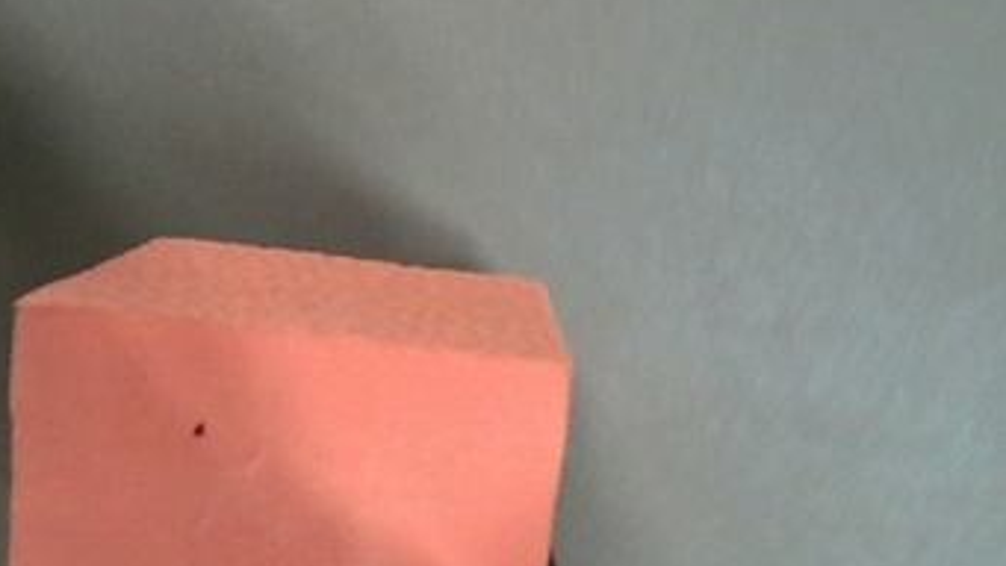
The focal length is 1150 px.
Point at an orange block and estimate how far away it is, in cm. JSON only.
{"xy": [290, 458], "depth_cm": 11.6}
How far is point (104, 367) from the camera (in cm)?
11.7
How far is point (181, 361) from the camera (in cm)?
11.6
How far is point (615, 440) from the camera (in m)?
0.19
